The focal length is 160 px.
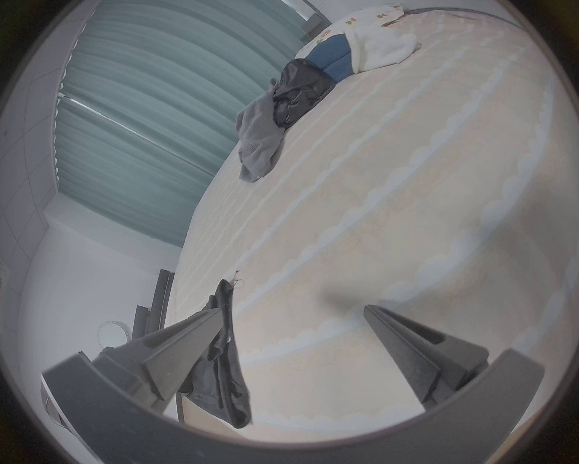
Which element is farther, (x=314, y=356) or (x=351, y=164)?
(x=351, y=164)

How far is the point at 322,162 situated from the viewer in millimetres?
198

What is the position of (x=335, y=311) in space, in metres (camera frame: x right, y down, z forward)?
(0.037, 0.063, 0.116)

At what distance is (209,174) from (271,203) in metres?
1.651

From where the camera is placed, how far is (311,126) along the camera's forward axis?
0.868 ft

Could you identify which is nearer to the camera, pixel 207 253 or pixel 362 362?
pixel 362 362

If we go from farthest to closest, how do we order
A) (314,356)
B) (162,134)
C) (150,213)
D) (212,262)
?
(150,213) > (162,134) > (212,262) > (314,356)

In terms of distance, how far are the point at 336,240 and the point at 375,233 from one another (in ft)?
0.119

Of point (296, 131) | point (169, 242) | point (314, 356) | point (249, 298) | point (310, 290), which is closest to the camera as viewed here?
point (314, 356)

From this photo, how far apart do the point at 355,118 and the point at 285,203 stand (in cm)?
15.9

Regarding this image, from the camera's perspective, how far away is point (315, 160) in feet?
0.697

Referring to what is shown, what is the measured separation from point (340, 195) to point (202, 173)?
5.916 ft

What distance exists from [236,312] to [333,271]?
0.575ft

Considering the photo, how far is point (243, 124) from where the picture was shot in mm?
312

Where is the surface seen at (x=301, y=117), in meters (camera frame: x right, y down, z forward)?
(0.028, -0.279, 0.328)

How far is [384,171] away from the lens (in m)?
0.125

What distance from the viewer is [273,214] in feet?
0.790

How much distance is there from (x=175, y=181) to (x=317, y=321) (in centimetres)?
203.2

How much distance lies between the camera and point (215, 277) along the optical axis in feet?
1.105

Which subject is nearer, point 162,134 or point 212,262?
point 212,262

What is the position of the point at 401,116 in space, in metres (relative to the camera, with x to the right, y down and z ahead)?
(0.123, -0.127, 0.124)

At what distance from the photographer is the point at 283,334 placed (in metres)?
0.142

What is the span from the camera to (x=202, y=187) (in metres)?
1.647
